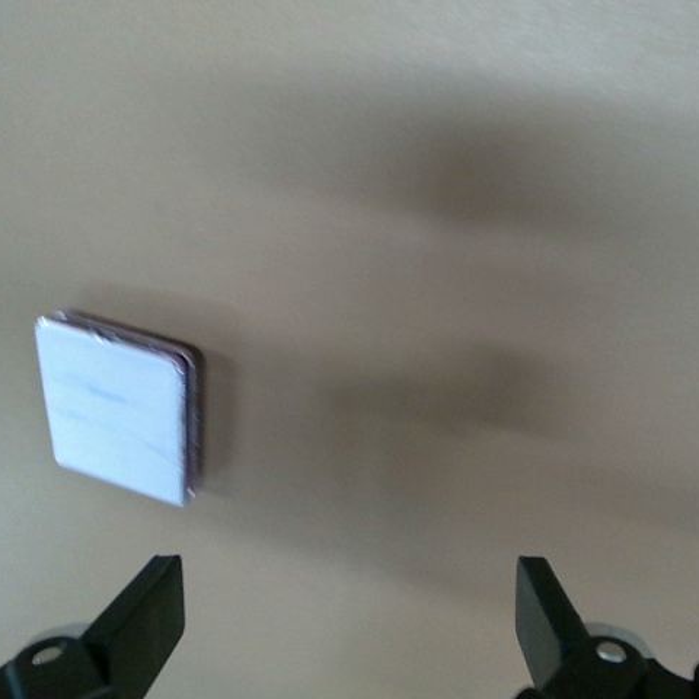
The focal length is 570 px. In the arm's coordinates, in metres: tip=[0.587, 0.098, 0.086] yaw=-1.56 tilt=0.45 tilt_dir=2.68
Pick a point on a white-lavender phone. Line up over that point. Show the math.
White-lavender phone: at (121, 409)
Going straight down, the gripper lands at: (406, 402)
Gap right in the image ≈ -0.135 m
Gap up in the image ≈ -0.014 m
Image right, in the arm's axes = (cos(yaw), sin(yaw)) = (cos(-1.56), sin(-1.56)) = (0.011, -1.000)
Image up, in the arm's axes = (-sin(yaw), cos(yaw)) = (1.000, 0.011)
Move = gap right × image right + gap up × image up = -0.135 × (0.011, -1.000) + (-0.014) × (1.000, 0.011) = (-0.015, 0.135) m
Goal = tip + move = (0.587, 0.098) + (-0.015, 0.135) = (0.572, 0.233) m
Length of the move = √((-0.015)² + 0.135²) = 0.136 m
Lined up already (within 0.02 m)? 0.136 ≥ 0.02, so no
